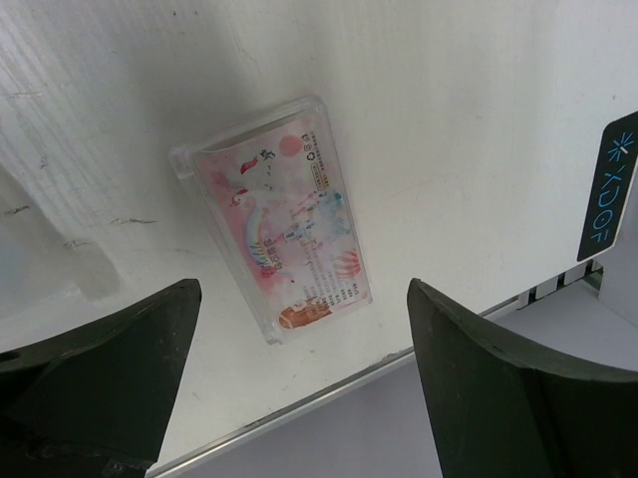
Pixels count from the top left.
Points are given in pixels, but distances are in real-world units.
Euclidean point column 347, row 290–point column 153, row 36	154 millimeters
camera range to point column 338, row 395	310 millimeters
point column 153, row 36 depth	132 millimeters
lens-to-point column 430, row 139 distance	191 millimeters
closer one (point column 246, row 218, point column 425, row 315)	point column 425, row 315
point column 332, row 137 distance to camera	173 millimeters
